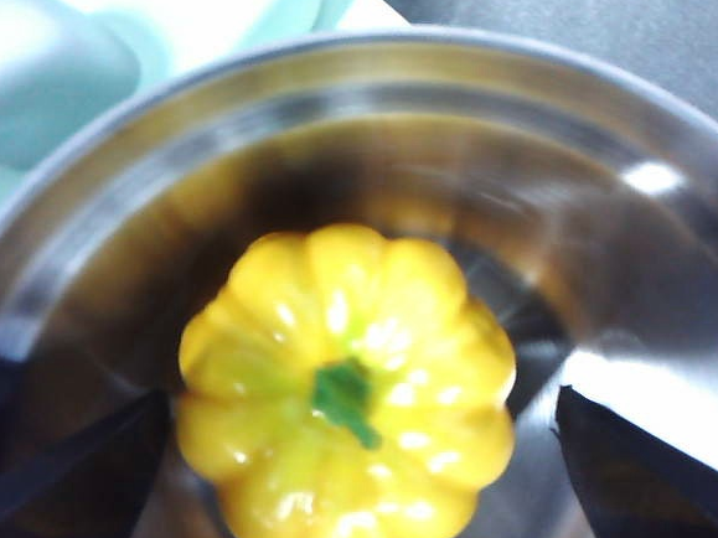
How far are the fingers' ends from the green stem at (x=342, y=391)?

0.017 meters

